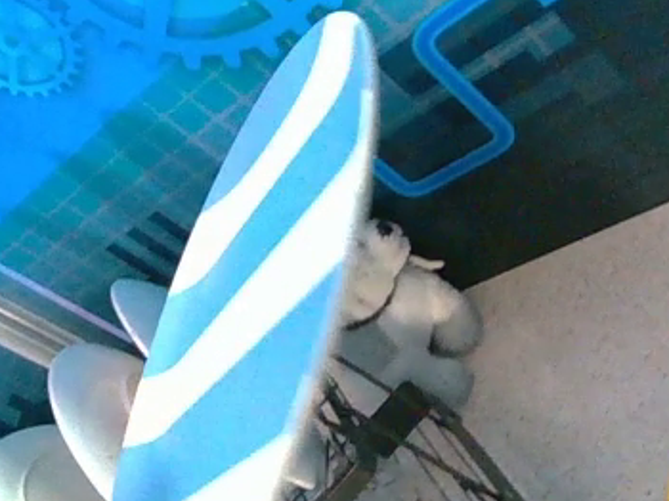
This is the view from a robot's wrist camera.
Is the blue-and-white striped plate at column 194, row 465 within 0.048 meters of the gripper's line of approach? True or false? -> False.
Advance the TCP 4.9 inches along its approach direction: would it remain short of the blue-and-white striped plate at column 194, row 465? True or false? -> False.
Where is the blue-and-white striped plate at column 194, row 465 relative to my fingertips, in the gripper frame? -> 0.026 meters left, then 0.082 meters down, then 0.081 meters forward.
